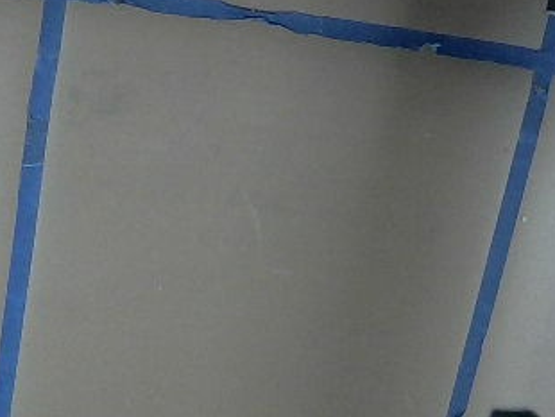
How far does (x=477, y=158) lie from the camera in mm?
430

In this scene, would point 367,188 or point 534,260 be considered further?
point 534,260

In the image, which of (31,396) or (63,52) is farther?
(31,396)

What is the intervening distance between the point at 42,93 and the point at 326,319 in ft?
0.607

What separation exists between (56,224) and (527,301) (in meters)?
0.247

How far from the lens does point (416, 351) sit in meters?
0.458

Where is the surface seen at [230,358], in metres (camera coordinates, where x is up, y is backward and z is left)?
(-0.077, -0.438, 0.025)

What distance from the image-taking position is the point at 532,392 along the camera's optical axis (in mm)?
480

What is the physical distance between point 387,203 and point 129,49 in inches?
5.91

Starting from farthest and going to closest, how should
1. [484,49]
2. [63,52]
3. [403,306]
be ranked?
[403,306] → [484,49] → [63,52]

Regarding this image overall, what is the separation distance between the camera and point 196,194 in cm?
40.7

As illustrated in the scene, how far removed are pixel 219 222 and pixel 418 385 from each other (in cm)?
14.2

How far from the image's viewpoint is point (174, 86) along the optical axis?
0.388 metres

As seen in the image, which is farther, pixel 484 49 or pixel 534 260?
pixel 534 260

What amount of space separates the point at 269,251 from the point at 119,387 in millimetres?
105

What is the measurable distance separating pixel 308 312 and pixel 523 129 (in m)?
0.141

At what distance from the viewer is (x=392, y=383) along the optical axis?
46.1 cm

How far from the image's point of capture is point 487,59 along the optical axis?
1.361ft

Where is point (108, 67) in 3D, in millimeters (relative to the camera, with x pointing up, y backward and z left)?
(66, -379, 78)

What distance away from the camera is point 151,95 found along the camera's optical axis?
0.387 m

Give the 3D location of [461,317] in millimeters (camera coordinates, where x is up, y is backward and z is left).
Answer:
(-56, -457, -94)

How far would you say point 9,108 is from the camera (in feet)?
1.233

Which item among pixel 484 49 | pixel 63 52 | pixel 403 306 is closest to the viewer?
pixel 63 52
